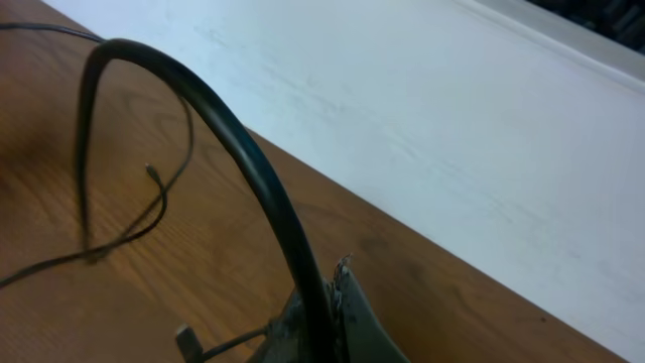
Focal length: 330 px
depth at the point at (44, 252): 39.6 cm
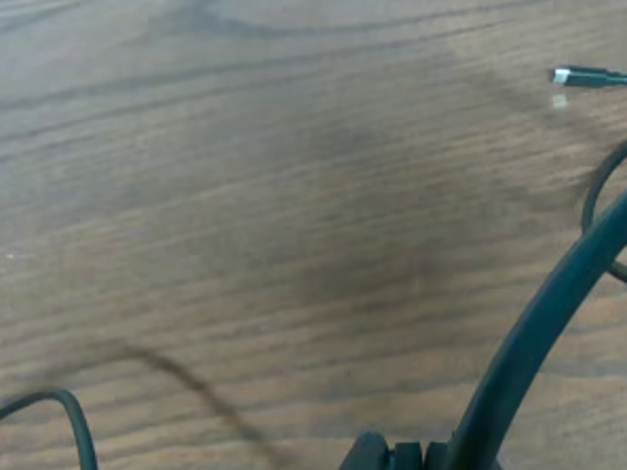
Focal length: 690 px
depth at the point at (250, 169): 34.1 cm
